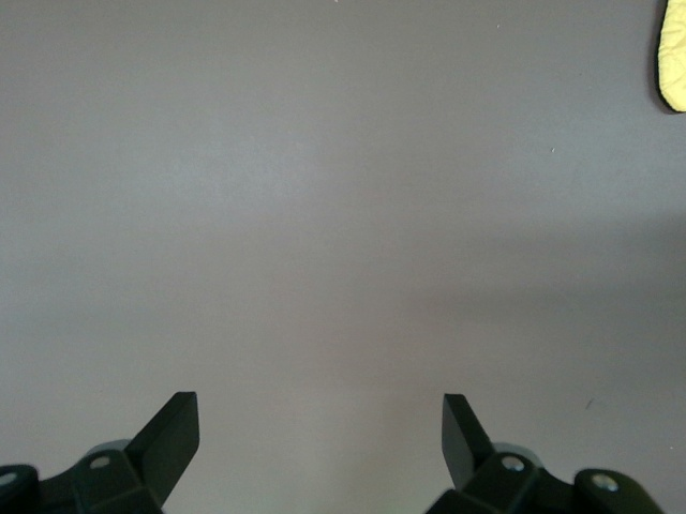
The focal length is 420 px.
Looking at this photo, what's the depth of the surface at (x=502, y=494)?

0.095 m

Using depth, how far is the surface at (x=502, y=494) from the surface at (x=301, y=109)?

0.561 m

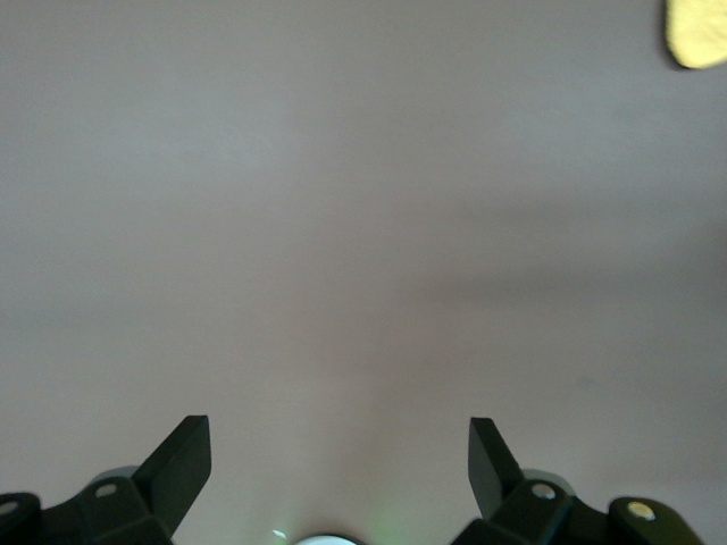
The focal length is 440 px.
Looking at this photo, what's the depth of the surface at (x=680, y=521)?

0.092 m

Using depth, how far is the surface at (x=344, y=234) from the surface at (x=41, y=446)?

0.550 m

